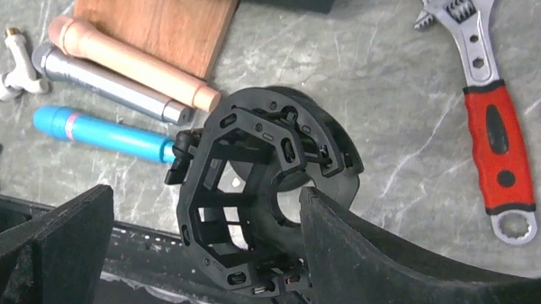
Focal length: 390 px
Query: In this view, is the blue microphone @ (62, 122) located to the right of the fingertips? (Y/N)
Result: N
Query: Should the robot shift its gripper right or left to make more space between the gripper and the handle @ (500, 156)?
Result: left
Query: The handle @ (500, 156) doesn't move, so does the blue microphone @ (62, 122) have to travel farther from the camera or closer to the camera to get to it?
Result: closer
